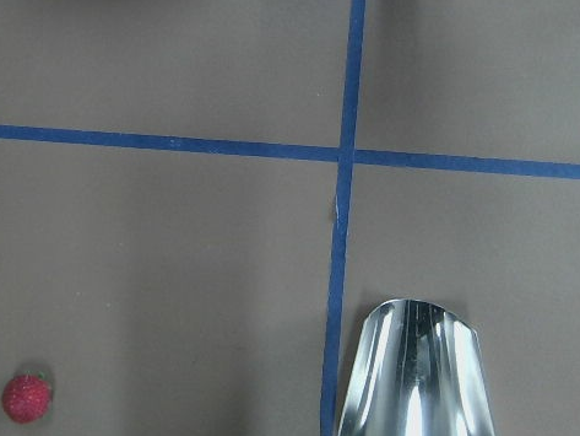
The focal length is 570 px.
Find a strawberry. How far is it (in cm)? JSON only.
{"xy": [27, 393], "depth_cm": 38.0}
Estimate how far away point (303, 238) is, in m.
0.39
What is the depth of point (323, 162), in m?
0.39
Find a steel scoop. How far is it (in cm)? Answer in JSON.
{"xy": [415, 420], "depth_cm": 35.6}
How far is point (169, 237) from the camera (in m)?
0.40
